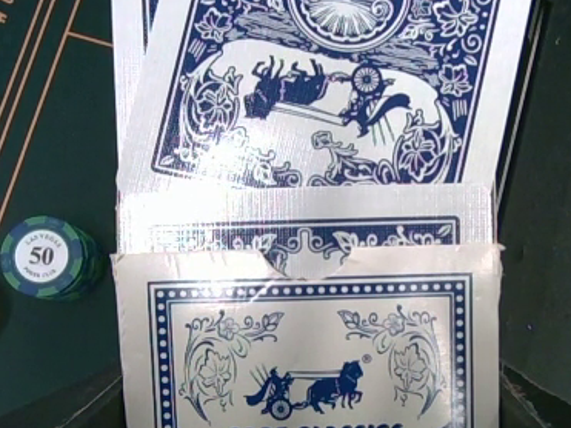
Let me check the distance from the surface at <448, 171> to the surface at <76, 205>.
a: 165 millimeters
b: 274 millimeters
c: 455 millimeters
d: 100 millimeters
b
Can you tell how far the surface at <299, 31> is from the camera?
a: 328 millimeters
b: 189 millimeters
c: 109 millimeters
c
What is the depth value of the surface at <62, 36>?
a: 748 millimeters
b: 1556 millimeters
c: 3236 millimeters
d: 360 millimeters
d
